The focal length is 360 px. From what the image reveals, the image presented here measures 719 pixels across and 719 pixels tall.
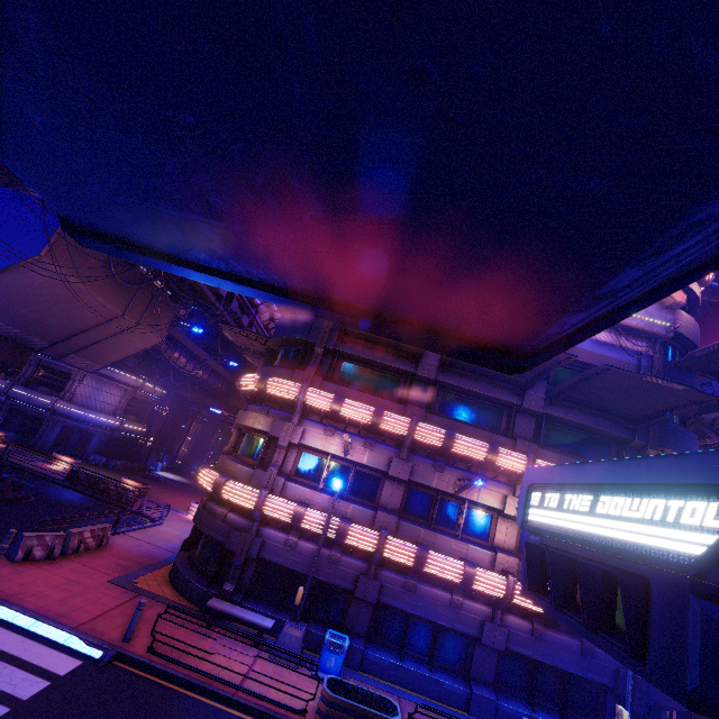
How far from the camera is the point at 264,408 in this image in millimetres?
16719

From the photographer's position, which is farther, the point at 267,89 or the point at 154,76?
the point at 154,76

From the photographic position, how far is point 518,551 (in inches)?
598

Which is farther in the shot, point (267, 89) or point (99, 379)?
point (99, 379)

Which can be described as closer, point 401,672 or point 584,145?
point 584,145

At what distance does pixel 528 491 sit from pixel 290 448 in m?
12.5

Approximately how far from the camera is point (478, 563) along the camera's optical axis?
1440 cm

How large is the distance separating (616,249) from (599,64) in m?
0.61

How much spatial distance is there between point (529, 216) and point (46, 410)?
144 ft

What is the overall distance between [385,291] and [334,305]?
0.44 meters

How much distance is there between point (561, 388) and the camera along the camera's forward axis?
15578 mm

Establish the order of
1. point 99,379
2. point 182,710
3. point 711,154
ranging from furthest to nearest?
point 99,379, point 182,710, point 711,154

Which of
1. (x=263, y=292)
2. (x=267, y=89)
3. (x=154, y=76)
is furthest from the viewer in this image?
(x=263, y=292)

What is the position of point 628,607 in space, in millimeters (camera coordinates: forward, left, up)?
(2777, -2079, -1914)

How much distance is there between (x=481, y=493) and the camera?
50.0 ft

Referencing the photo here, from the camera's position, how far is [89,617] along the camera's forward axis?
36.2 feet

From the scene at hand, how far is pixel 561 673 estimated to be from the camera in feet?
44.9

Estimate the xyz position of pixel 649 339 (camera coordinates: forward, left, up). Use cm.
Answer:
(1711, -1382, 94)

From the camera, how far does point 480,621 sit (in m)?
13.8

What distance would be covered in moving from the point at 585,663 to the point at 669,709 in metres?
3.99

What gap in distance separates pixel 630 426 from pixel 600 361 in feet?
10.4

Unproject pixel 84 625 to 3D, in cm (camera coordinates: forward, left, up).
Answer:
(1059, 809, -783)

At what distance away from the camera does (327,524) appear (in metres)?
13.9
